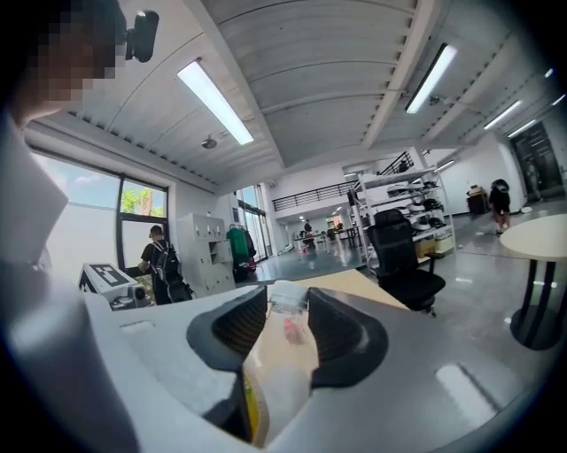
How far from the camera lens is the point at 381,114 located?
57.01 inches

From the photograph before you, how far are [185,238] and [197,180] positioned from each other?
1286mm

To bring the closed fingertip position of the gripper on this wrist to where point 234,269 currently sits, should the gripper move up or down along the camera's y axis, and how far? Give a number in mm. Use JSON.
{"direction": "down", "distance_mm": 1075}

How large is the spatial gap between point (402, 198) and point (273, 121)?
2.450 m

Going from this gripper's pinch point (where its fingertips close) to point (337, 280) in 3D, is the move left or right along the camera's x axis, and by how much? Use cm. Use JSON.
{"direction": "right", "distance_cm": 39.2}

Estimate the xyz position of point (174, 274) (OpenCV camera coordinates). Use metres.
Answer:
(-1.407, 0.635, 1.317)

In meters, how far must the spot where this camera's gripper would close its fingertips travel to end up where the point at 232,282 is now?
2.747

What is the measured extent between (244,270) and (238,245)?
2.158ft

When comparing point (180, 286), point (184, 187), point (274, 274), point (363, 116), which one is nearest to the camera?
point (180, 286)

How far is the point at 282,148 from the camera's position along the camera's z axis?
2.251m

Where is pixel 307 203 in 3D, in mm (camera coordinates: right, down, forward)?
(754, -794, 5019)

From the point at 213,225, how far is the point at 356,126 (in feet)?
10.191

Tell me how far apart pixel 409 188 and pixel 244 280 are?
3.870m

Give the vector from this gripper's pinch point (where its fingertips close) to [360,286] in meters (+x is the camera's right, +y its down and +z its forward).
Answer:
(0.474, 0.353, 0.656)

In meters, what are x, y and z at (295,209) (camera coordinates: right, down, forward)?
(0.282, -0.558, 5.057)

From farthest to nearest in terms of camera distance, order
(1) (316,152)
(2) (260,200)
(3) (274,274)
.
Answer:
1. (2) (260,200)
2. (3) (274,274)
3. (1) (316,152)

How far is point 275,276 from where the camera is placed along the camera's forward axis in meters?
2.962

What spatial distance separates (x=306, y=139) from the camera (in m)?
2.122

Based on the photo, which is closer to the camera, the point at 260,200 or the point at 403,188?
the point at 403,188

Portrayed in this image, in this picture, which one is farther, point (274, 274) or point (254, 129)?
point (274, 274)

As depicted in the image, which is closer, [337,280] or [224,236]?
[337,280]

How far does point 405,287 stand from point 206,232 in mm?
2657

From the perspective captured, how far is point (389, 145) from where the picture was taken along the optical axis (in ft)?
7.529

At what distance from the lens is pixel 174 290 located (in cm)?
122.7

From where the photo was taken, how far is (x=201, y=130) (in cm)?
141.0

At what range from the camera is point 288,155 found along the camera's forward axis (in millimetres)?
2524

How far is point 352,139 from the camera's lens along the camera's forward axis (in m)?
2.258
